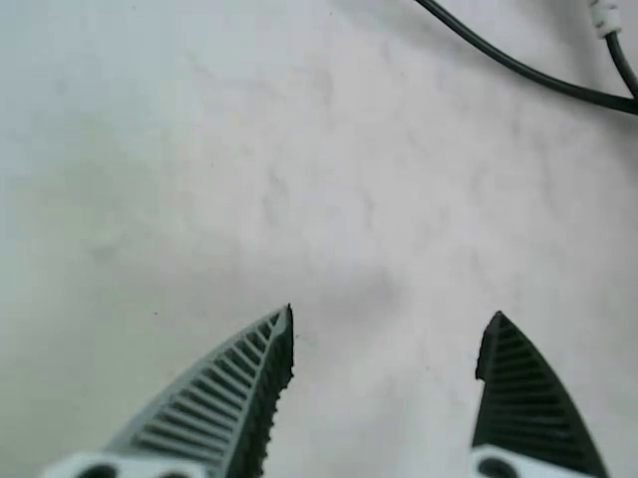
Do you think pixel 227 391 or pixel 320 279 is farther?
pixel 320 279

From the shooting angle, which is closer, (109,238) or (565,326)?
(565,326)

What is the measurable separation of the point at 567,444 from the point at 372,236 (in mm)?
92

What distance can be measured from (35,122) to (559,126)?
0.206 m

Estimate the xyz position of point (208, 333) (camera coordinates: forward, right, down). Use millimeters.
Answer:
(171, -42, 36)

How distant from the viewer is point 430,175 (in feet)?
0.528

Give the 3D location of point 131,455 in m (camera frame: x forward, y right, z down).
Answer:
(0.074, -0.031, 0.036)

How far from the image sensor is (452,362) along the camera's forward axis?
0.508 ft

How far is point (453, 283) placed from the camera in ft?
0.514

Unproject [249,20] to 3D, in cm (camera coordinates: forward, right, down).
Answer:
(17.8, -2.8, -8.6)

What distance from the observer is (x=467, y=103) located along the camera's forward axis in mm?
161

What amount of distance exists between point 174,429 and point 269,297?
0.089 m

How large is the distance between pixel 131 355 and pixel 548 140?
172 mm

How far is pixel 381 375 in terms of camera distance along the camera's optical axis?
0.159m

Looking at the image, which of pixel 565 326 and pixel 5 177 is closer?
pixel 565 326

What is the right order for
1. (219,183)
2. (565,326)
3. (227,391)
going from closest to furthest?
(227,391) < (565,326) < (219,183)

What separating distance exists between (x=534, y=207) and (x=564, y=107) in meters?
0.036

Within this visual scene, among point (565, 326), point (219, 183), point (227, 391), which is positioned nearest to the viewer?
point (227, 391)

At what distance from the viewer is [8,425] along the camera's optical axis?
18.3 centimetres

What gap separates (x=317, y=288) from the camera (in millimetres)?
165

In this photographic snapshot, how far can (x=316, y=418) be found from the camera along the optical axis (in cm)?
16.2

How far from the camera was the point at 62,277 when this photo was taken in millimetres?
183

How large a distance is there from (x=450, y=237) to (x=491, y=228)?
1.4 centimetres
